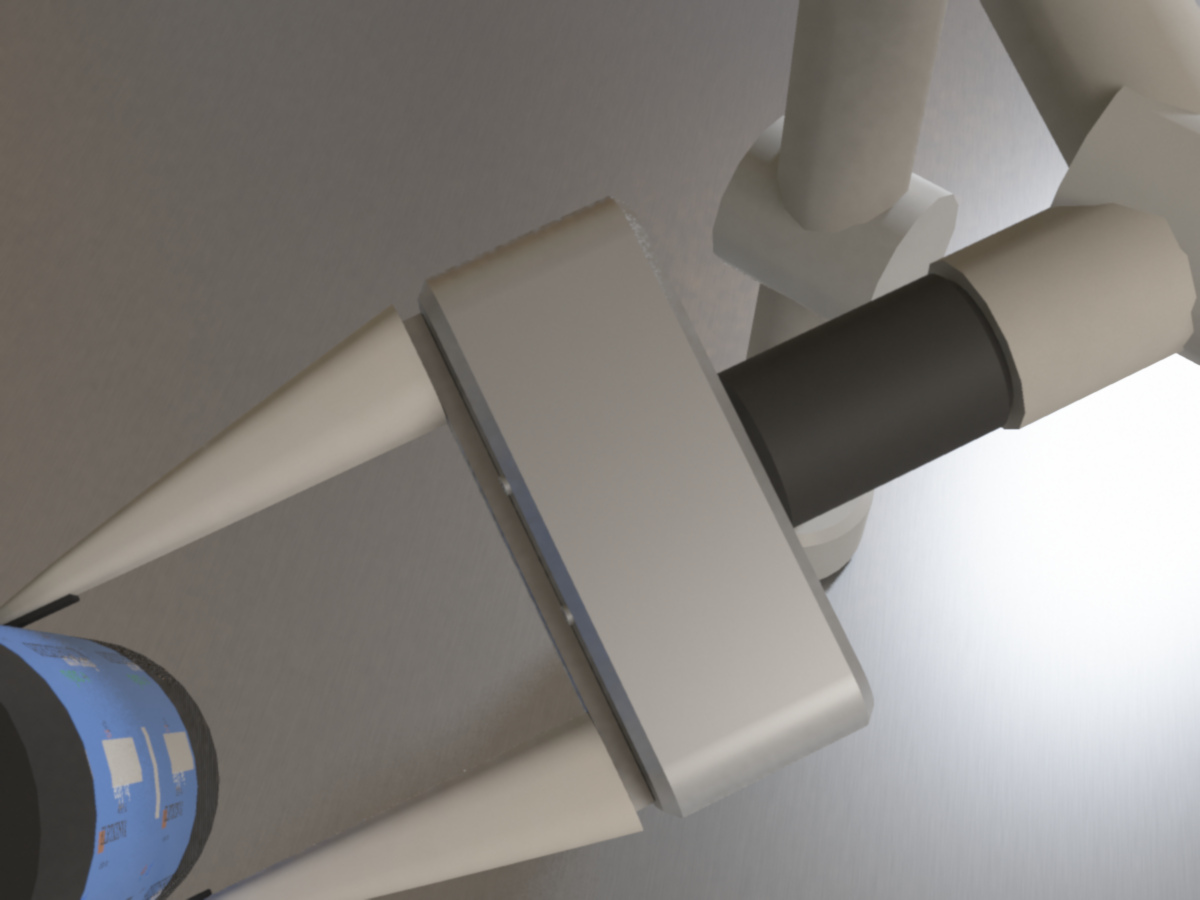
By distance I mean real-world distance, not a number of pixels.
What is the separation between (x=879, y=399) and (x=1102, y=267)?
0.210 ft

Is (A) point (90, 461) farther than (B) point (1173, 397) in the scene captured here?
No

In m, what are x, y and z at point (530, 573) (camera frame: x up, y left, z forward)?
(-0.030, 0.017, 0.438)

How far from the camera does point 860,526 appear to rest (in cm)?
76.8

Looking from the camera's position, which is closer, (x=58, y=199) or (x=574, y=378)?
(x=574, y=378)

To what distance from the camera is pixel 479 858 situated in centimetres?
42.2

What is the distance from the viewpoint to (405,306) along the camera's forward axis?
872mm

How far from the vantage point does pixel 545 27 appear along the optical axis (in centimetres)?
102.6

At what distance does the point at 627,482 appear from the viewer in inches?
16.64

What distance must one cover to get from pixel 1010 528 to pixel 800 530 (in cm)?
11.4

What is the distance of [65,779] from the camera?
11.92 inches

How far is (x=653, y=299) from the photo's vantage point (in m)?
0.429

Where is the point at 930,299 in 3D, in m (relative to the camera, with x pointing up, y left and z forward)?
(0.037, -0.081, 0.441)

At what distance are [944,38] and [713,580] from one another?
0.702 metres

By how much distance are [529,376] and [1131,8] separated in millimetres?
181

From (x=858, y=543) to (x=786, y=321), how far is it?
142 mm

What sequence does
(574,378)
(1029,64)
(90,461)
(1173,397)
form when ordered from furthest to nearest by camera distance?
(1173,397), (90,461), (1029,64), (574,378)

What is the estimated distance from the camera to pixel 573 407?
16.71 inches

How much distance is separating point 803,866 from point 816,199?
0.832 feet

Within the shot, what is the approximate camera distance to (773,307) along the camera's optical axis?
2.243 feet

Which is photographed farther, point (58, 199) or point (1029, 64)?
point (58, 199)

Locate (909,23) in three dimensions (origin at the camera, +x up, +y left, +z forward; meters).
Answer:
(0.134, -0.097, 0.566)

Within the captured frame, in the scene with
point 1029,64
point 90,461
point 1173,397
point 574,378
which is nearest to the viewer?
point 574,378
